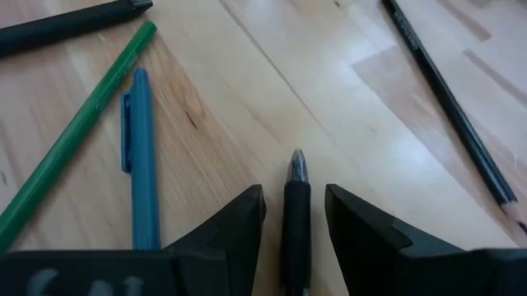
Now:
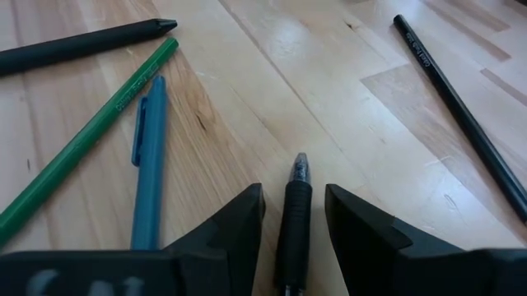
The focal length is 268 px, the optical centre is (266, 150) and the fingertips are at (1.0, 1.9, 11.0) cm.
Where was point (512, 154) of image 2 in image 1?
[491, 139]
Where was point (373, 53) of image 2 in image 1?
[361, 34]
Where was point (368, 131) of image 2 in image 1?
[359, 121]
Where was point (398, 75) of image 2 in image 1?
[386, 59]
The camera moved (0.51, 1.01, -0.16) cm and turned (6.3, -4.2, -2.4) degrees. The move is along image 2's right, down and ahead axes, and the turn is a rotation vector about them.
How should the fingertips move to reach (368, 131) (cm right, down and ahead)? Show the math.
In image 1: (359, 121)
Lens distortion: small
With the camera's turn undone = (359, 121) rotated by (-6.3, 4.2, 2.4) degrees = (382, 155)
Disparity in y = 155 − 131 = 24 px
Pixels from centre = 155 − 150 = 5 px
Depth = (focal length × move down − pixels from centre × move ahead) / disparity = (268 × 1.01 − 5 × (-0.16)) / 24 = (270.68 − (-0.8)) / 24 = 271.48 / 24 = 11.3 cm
Right of the camera = (x − centre x) × depth / focal length = (368 − 266) × 11.3 / 268 = 4.3 cm
Down from the camera = (y − centre y) × depth / focal length = (131 − 150) × 11.3 / 268 = -0.8 cm
Offset = (right, down, depth) − fingertips = (4.3, -0.8, 11.3) − (1.0, 1.9, 11.0) = (3.3, -2.7, 0.3) cm
Would closing now pinch that exact spot? no
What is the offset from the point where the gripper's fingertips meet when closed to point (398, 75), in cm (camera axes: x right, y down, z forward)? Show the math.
In image 1: (386, 59)
Lens distortion: small
With the camera's turn undone = (386, 59) rotated by (-6.3, 4.2, 2.4) degrees = (410, 94)
Disparity in y = 94 − 75 = 19 px
Pixels from centre = 94 − 150 = -56 px
Depth = (focal length × move down − pixels from centre × move ahead) / disparity = (268 × 1.01 − (-56) × (-0.16)) / 19 = (270.68 − 8.96) / 19 = 261.72 / 19 = 13.8 cm
Right of the camera = (x − centre x) × depth / focal length = (398 − 266) × 13.8 / 268 = 6.8 cm
Down from the camera = (y − centre y) × depth / focal length = (75 − 150) × 13.8 / 268 = -3.9 cm
Offset = (right, down, depth) − fingertips = (6.8, -3.9, 13.8) − (1.0, 1.9, 11.0) = (5.8, -5.8, 2.8) cm
Would closing now pinch that exact spot? no
